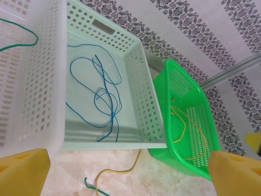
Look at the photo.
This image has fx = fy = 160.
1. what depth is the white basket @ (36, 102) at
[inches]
around 9 inches
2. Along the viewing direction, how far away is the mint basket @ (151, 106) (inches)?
around 16 inches
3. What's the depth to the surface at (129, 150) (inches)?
around 15 inches
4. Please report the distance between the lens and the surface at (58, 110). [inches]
around 8 inches
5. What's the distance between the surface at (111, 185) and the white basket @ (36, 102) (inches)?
around 8 inches
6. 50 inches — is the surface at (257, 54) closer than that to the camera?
yep
